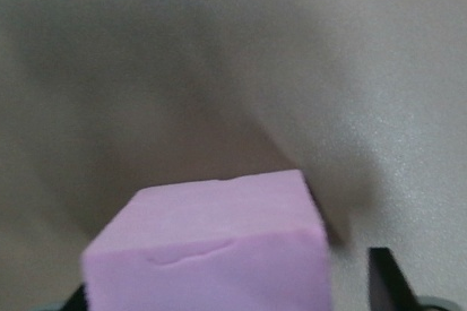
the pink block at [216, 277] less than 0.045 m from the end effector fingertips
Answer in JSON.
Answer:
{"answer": false}
